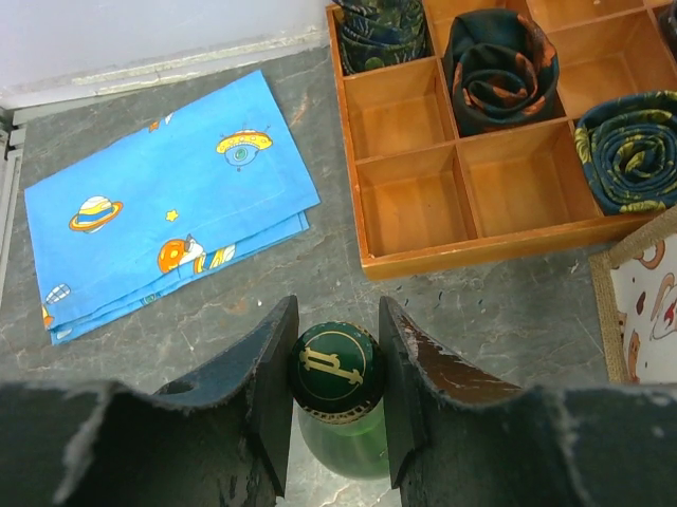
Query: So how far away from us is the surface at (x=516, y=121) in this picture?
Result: 11.6 in
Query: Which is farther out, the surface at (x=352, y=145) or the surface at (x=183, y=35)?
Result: The surface at (x=183, y=35)
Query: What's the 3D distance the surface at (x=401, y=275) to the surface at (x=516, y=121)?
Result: 5.6 in
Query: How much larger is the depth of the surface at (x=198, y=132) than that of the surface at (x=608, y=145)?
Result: 4.6 in
